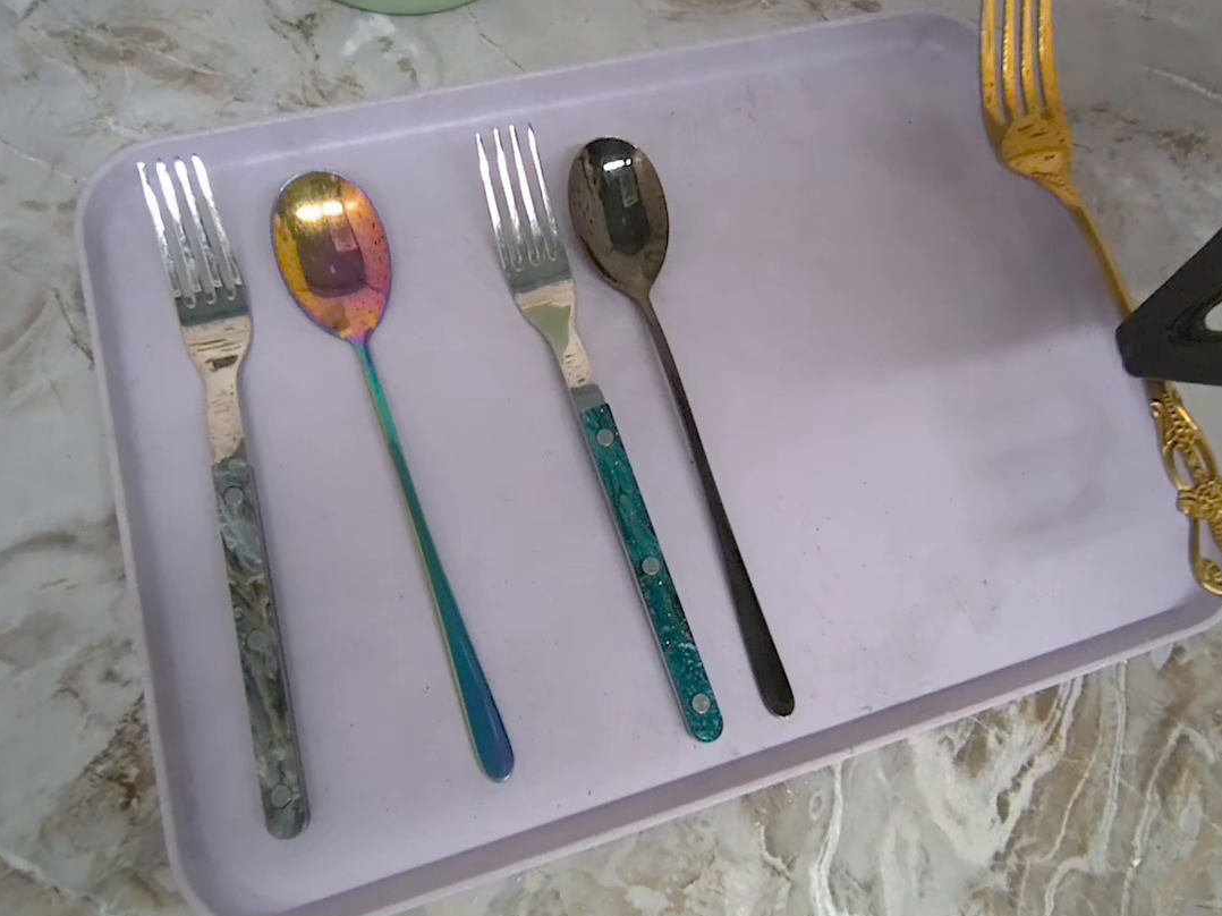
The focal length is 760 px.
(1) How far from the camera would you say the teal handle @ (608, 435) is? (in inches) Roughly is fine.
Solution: 11 inches.
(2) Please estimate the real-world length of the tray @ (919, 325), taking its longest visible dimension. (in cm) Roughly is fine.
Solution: 39 centimetres.
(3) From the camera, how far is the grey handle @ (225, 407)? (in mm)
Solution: 261 millimetres.
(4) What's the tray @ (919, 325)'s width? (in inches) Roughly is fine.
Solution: 11 inches.
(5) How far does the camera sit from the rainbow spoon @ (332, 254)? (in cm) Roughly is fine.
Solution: 26 centimetres.
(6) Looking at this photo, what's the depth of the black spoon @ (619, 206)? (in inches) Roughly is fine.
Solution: 11 inches.
